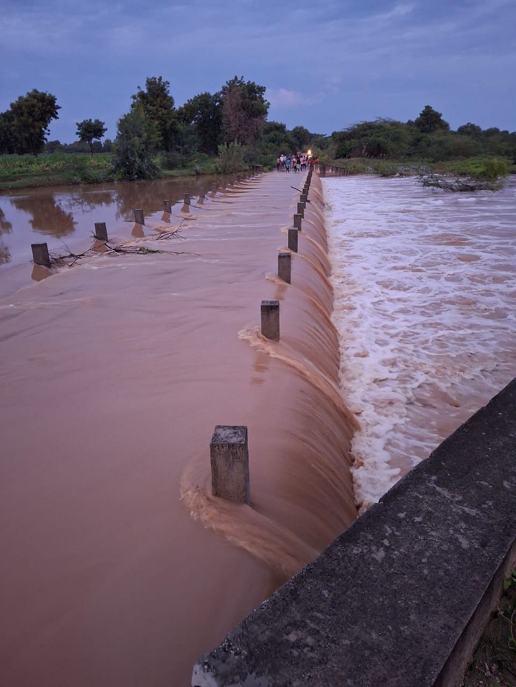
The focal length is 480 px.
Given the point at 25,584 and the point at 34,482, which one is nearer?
the point at 25,584

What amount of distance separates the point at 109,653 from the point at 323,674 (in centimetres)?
97

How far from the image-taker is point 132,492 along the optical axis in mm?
2814

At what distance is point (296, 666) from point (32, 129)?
49.6m

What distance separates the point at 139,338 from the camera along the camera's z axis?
5.25 metres

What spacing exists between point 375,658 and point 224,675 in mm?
466

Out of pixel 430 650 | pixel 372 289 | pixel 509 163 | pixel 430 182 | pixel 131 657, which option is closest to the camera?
pixel 430 650

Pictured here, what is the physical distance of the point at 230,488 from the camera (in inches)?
97.6

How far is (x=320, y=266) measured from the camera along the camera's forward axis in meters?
10.0

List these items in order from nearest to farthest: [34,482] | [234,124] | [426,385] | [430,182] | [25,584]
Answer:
[25,584] < [34,482] < [426,385] < [430,182] < [234,124]

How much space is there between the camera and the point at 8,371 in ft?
14.8

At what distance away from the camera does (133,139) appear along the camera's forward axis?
31156mm

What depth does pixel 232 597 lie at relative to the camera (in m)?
2.17

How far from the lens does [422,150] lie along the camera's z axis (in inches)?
1980

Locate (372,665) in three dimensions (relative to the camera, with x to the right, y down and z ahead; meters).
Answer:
(0.35, 0.98, 1.45)

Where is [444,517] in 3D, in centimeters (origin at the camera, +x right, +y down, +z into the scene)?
(80, 75, 205)

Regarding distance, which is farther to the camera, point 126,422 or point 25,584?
point 126,422

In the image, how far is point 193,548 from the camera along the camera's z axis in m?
2.38

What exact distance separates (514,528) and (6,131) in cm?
6525

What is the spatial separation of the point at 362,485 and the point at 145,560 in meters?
2.24

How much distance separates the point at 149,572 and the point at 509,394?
2393 mm

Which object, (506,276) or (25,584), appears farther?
(506,276)

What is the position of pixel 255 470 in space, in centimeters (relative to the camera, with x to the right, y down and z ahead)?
(-2, 81, 304)
